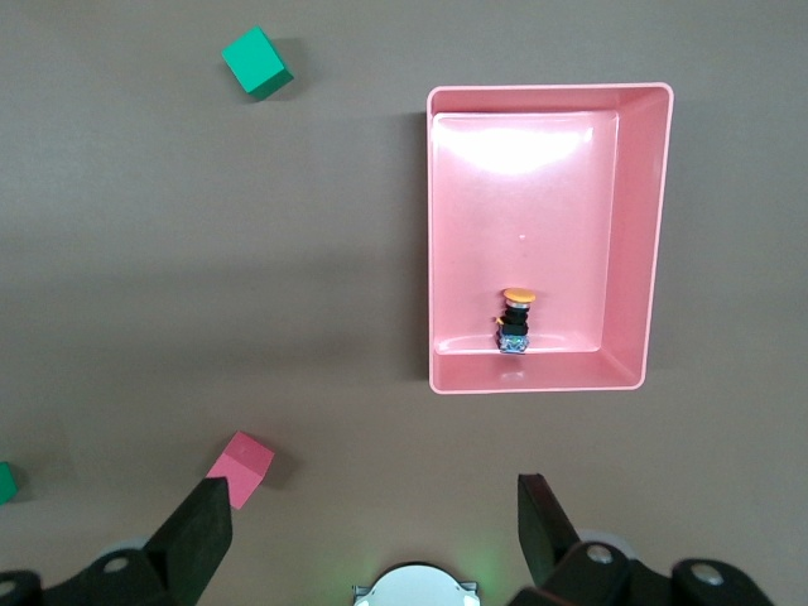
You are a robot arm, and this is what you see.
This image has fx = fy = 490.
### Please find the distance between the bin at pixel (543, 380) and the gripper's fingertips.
approx. 439 mm

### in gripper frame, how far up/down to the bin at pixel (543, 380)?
75 mm down

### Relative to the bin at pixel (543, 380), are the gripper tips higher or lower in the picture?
lower

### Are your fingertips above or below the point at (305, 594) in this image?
above

